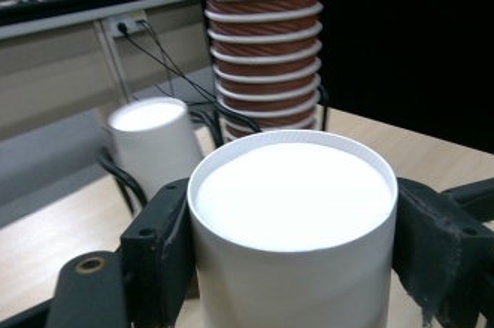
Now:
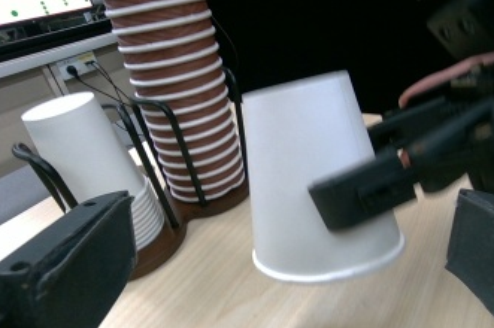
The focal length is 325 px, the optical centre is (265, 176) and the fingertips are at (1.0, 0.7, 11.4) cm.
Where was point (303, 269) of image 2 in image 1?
out of view
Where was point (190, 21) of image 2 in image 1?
[302, 37]
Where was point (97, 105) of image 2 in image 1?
[189, 118]
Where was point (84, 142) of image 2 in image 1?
[170, 157]
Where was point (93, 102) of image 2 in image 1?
[185, 116]
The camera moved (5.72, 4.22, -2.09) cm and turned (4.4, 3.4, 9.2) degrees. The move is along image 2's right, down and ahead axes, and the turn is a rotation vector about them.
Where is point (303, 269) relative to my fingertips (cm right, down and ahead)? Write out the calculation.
Same point in image 1: out of view, so can't triangulate
Depth by eye ≈ 16.0 cm
Right of the camera = (x - centre x) * depth / focal length = (303 - 265) * 16.0 / 325 = 1.9 cm
Down from the camera = (y - centre y) * depth / focal length = (269 - 176) * 16.0 / 325 = 4.6 cm
From the fingertips = (right, down, depth) - fingertips = (1.9, 4.6, 16.0) - (1.0, 0.7, 11.4) = (0.9, 3.9, 4.6) cm
Is that point where the fingertips would close? no
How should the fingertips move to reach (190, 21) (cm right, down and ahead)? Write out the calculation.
Same point in image 1: (302, 37)
Lens distortion: small
Corrected for the turn = (302, 37) rotated by (-4.4, -3.4, -9.2) degrees = (262, 63)
Disparity in x = 262 - 190 = 72 px
Pixels from centre = 262 - 265 = -3 px
Depth = (focal length * move right - pixels from centre * move ahead) / disparity = (325 * 5.72 - (-3) * (-2.09)) / 72 = (1859 - 6.27) / 72 = 1852.73 / 72 = 25.7 cm
Right of the camera = (x - centre x) * depth / focal length = (190 - 265) * 25.7 / 325 = -5.9 cm
Down from the camera = (y - centre y) * depth / focal length = (21 - 176) * 25.7 / 325 = -12.3 cm
From the fingertips = (right, down, depth) - fingertips = (-5.9, -12.3, 25.7) - (1.0, 0.7, 11.4) = (-6.9, -13.0, 14.3) cm
Is that point where the fingertips would close? no
